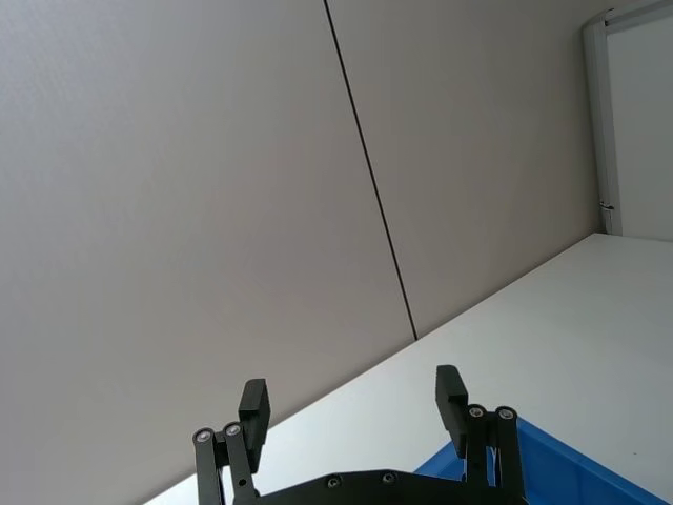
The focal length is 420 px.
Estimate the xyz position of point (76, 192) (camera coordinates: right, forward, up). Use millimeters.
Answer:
(-248, 388, 51)

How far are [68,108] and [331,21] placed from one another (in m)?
0.300

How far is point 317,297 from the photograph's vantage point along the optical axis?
0.517 m

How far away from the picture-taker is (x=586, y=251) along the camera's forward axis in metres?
0.698

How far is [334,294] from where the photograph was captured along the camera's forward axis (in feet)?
1.736

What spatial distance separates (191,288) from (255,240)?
3.40 inches

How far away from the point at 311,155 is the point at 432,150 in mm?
181

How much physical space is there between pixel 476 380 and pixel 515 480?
0.389 metres

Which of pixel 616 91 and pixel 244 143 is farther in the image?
pixel 616 91

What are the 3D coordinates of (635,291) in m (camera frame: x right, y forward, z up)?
(0.407, 0.562, -0.063)

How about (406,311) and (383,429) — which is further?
(406,311)

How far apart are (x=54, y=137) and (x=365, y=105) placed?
0.338 m

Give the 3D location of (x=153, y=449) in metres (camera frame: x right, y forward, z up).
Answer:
(-0.196, 0.435, -0.216)

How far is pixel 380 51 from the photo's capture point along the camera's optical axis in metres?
0.520

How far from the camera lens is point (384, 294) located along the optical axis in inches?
22.23

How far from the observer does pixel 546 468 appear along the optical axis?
0.308 metres

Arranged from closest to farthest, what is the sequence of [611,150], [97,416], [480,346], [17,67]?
[17,67]
[97,416]
[480,346]
[611,150]

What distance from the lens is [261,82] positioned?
1.509 feet

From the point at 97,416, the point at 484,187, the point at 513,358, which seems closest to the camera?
the point at 97,416

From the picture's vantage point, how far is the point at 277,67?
46.6 centimetres

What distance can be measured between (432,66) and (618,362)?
42.5 cm

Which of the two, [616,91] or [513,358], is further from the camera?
[616,91]

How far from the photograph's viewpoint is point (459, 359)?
0.537m
